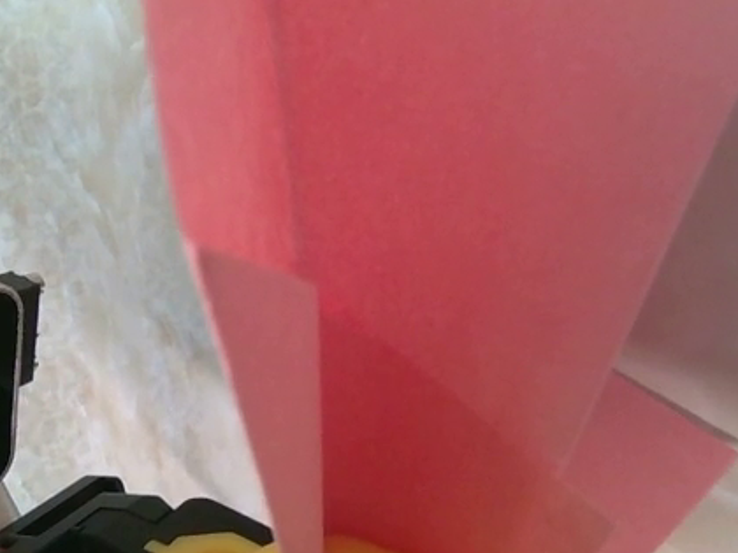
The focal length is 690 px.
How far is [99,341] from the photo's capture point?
1.018 ft

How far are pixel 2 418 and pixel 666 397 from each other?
0.10m

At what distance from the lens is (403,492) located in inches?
3.70

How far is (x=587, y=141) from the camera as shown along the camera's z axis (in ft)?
0.33

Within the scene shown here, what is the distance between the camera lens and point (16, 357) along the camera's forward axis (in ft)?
0.34

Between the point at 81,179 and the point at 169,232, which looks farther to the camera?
the point at 81,179

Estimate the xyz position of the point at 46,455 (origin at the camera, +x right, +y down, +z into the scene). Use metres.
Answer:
(-0.203, 0.113, 0.417)

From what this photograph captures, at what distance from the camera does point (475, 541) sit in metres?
0.10

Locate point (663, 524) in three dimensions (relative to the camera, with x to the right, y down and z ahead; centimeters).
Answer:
(4.8, 4.0, 11.4)

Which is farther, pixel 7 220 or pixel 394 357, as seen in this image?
pixel 7 220

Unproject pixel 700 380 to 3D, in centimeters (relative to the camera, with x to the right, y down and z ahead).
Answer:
(5.0, 1.6, 10.7)

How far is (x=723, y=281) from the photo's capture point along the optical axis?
10.3 cm

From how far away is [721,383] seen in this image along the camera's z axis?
0.10 m

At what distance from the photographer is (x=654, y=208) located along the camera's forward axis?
10.4cm

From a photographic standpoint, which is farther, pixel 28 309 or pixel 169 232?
pixel 169 232

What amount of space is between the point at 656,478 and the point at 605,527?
12mm

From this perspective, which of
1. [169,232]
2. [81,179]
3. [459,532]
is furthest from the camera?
[81,179]

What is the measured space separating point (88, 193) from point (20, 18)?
0.375 feet

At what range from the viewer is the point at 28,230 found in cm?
37.6

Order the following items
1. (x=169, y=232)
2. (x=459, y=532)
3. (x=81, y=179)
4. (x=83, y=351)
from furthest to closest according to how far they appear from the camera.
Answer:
(x=83, y=351) → (x=81, y=179) → (x=169, y=232) → (x=459, y=532)

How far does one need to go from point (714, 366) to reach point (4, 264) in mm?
435
